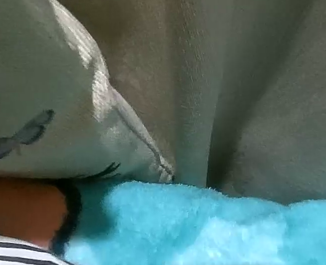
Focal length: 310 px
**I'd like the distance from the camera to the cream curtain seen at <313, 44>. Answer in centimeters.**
Estimated at 12 centimeters.

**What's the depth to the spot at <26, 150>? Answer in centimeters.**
Somewhere near 11 centimeters.

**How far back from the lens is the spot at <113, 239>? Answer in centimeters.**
Estimated at 14 centimeters.

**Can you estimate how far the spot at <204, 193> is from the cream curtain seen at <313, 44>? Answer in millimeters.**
~94 millimeters

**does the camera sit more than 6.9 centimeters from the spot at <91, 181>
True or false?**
True

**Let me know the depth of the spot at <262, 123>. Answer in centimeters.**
Its depth is about 15 centimeters.

